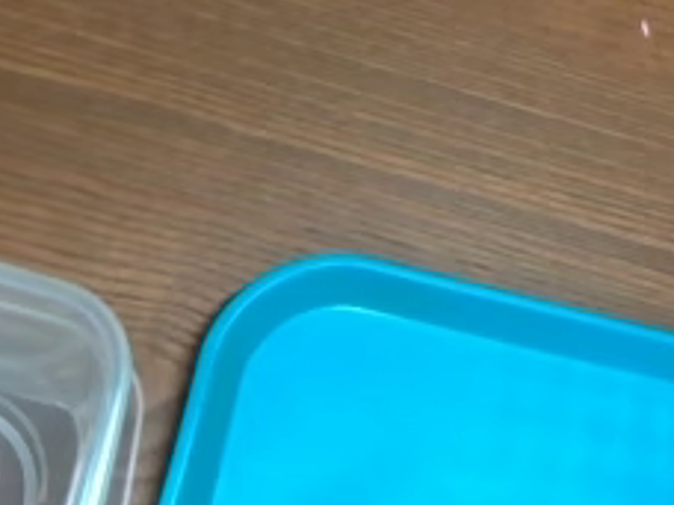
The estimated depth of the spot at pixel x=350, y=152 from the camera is 35.9 centimetres.
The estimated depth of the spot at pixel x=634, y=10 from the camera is 40.5 centimetres.
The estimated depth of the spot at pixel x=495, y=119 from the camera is 37.6 centimetres.
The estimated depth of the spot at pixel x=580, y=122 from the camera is 38.3 centimetres.
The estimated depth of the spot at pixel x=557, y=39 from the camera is 39.3 centimetres.
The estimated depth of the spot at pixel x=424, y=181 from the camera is 36.2 centimetres.
